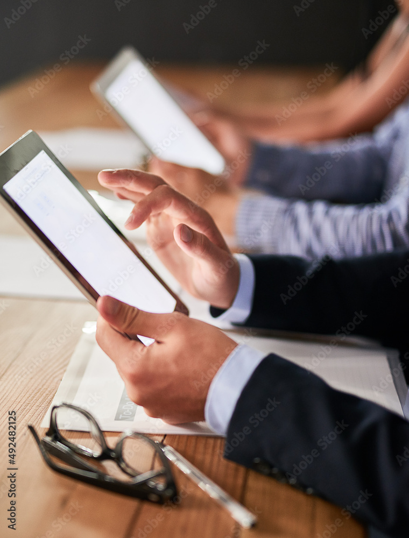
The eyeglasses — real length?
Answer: 12.7cm
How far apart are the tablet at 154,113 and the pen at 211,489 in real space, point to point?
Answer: 63.9cm
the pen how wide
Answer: 1.0cm
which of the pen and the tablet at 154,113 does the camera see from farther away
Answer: the tablet
